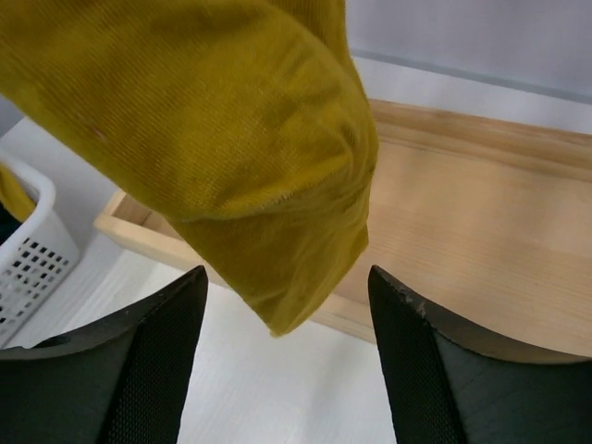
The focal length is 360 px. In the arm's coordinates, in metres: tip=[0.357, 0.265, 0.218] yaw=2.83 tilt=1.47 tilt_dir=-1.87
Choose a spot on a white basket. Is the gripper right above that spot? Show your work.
White basket: at (40, 253)
Spot straight below the gripper: (326, 374)
Offset right in the picture: about -0.257 m
Offset up in the picture: about 0.101 m
Picture right, in the arm's axes = (cos(yaw), sin(yaw)) = (cos(2.83), sin(2.83)) = (-0.952, 0.307)
Picture up, in the arm's axes = (-sin(yaw), cos(yaw)) = (-0.307, -0.952)
Move = offset right * picture right + offset up * picture up = -0.257 * (-0.952, 0.307) + 0.101 * (-0.307, -0.952) = (0.214, -0.175) m
Goal = tip + move = (0.357, 0.265) + (0.214, -0.175) = (0.571, 0.090) m
Distance to move = sqrt(0.214^2 + (-0.175)^2) = 0.276 m
Lined up (within 0.02 m)? 0.276 >= 0.02, so no
